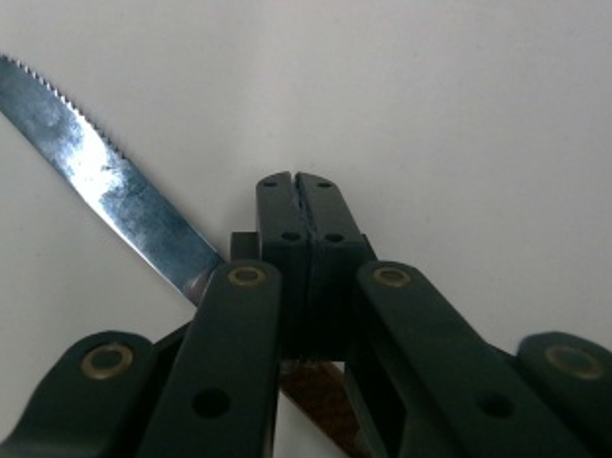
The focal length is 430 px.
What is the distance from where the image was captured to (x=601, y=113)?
0.388 ft

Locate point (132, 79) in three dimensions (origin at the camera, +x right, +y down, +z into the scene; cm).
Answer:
(-4.3, -3.7, 10.3)

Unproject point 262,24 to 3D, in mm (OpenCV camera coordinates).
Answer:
(-11, -51, 106)

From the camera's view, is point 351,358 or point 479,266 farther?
point 479,266

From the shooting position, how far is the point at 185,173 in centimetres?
10.6

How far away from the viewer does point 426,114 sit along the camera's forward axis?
0.112m

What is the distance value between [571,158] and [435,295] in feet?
0.235

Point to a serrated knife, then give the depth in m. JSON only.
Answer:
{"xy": [91, 170], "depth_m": 0.103}

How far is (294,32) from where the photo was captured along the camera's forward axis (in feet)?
0.352

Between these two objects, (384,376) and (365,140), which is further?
(365,140)

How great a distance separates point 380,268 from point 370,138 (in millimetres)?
44

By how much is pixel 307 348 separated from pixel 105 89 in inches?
3.12

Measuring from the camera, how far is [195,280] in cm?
10.7

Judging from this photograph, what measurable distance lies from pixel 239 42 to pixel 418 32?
0.149ft

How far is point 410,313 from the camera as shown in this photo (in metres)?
0.067

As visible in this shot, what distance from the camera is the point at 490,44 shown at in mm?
114

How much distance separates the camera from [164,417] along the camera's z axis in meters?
0.047
